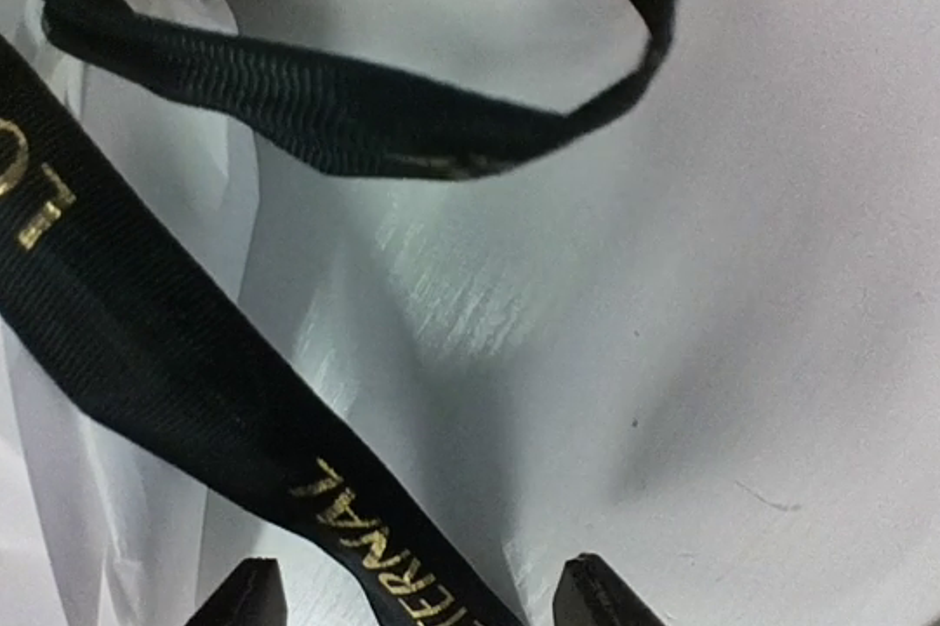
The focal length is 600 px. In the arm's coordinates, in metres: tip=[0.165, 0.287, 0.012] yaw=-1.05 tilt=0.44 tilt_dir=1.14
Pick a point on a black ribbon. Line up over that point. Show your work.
Black ribbon: pixel (136, 336)
Going straight down, the gripper lands at: (435, 577)
Offset right in the image ≈ -0.028 m
Offset up in the image ≈ 0.048 m
Image right, in the arm's axes = (cos(yaw), sin(yaw)) = (cos(-1.05), sin(-1.05)) = (0.498, -0.867)
Image up, in the arm's axes = (-sin(yaw), cos(yaw)) = (0.867, 0.498)
Move = offset right × image right + offset up × image up = -0.028 × (0.498, -0.867) + 0.048 × (0.867, 0.498) = (0.028, 0.048) m
Target = tip + move = (0.165, 0.287) + (0.028, 0.048) = (0.193, 0.335) m
Distance to move = √(0.028² + 0.048²) = 0.056 m
Lined up to begin with (within 0.02 m)? 0.056 ≥ 0.02, so no
